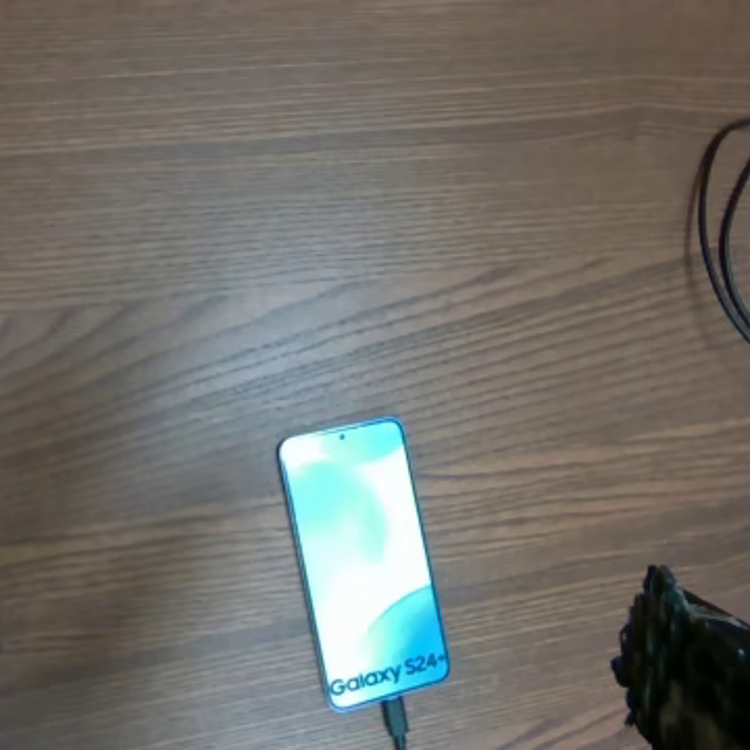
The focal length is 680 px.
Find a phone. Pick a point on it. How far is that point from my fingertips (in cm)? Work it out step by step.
Where the fingertips would meet: at (311, 615), depth ~ 9.5 cm
Phone: at (365, 563), depth ~ 39.1 cm
Ahead = object depth - fingertip depth = 39.1 - 9.5 = 29.6 cm
Right of the fingertips ~ 2.8 cm
Down from the fingertips ~ 7.4 cm
Straight-line distance = sqrt(ahead**2 + right**2 + down**2) = sqrt(29.6**2 + 2.8**2 + 7.4**2) = 30.6 cm
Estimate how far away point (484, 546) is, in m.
0.416
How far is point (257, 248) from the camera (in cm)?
40.1
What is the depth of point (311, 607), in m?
0.385
